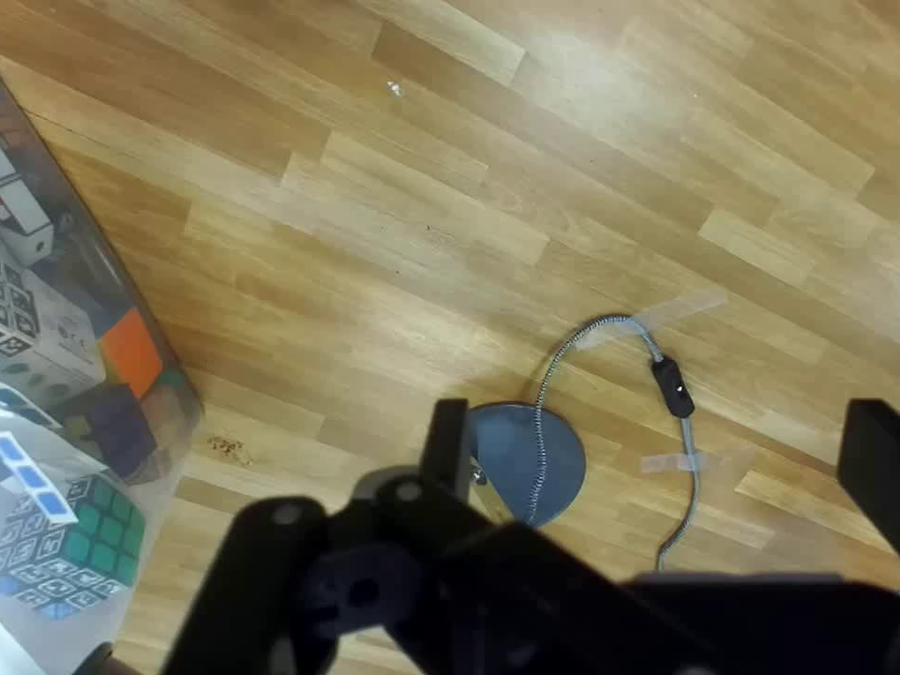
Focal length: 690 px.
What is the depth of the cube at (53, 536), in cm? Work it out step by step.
Physical size ≈ 8.4 cm
Edge pixels: (9, 514), (135, 577)
Size in pixels = √((135 - 9)² + (577 - 514)²) = 141 px
Depth = focal length · physical size / size in pixels = 690 · 8.4 / 141 = 41.1 cm
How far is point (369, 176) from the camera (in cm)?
50.1
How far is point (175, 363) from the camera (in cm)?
54.7
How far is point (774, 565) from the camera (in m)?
0.743
